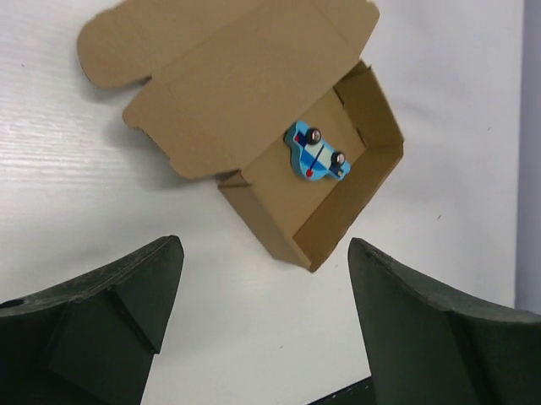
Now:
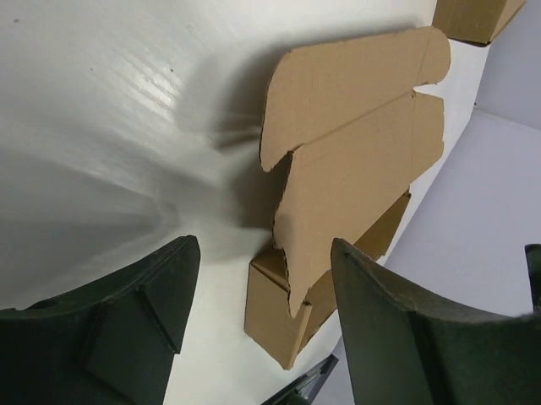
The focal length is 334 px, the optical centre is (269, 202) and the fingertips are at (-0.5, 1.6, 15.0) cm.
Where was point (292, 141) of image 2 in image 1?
[143, 70]
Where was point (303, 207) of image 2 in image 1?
[190, 110]
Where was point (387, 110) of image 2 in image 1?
[260, 11]
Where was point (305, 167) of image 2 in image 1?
[172, 82]
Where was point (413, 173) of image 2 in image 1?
[354, 46]
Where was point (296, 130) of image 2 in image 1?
[142, 61]
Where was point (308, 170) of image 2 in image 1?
[178, 84]
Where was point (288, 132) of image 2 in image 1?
[132, 65]
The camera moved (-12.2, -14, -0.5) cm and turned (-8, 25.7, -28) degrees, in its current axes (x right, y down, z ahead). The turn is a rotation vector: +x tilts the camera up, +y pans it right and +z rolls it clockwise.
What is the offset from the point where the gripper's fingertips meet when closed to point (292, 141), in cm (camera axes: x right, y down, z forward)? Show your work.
Same point in image 1: (143, 70)
Lens distortion: small
Without the rotation = (143, 70) rotated by (8, -25.7, 28) degrees = (41, -143)
Disparity in y = -143 - 141 = -284 px
Pixels from centre = -143 - 202 = -345 px
Depth = (focal length * move down - pixels from centre * move ahead) / disparity = (334 * (-14) - (-345) * (-0.5)) / (-284) = (-4676 - 172.5) / (-284) = -4848.5 / (-284) = 17.1 cm
Right of the camera = (x - centre x) * depth / focal length = (292 - 269) * 17.1 / 334 = 1.2 cm
Down from the camera = (y - centre y) * depth / focal length = (141 - 202) * 17.1 / 334 = -3.1 cm
Offset = (right, down, depth) - fingertips = (1.2, -3.1, 17.1) - (-0.5, 1.6, 15.0) = (1.7, -4.7, 2.1) cm
If I closed now, would that point be between the fingertips? no
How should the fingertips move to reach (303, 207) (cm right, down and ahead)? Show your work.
Same point in image 1: (190, 110)
Lens distortion: small
Without the rotation = (190, 110) rotated by (8, -25.7, 28) degrees = (83, -44)
Disparity in y = -44 - 207 = -251 px
Pixels from centre = -44 - 202 = -246 px
Depth = (focal length * move down - pixels from centre * move ahead) / disparity = (334 * (-14) - (-246) * (-0.5)) / (-251) = (-4676 - 123) / (-251) = -4799 / (-251) = 19.1 cm
Right of the camera = (x - centre x) * depth / focal length = (303 - 269) * 19.1 / 334 = 1.9 cm
Down from the camera = (y - centre y) * depth / focal length = (207 - 202) * 19.1 / 334 = 0.3 cm
Offset = (right, down, depth) - fingertips = (1.9, 0.3, 19.1) - (-0.5, 1.6, 15.0) = (2.4, -1.3, 4.1) cm
If I closed now, would that point be between the fingertips? no
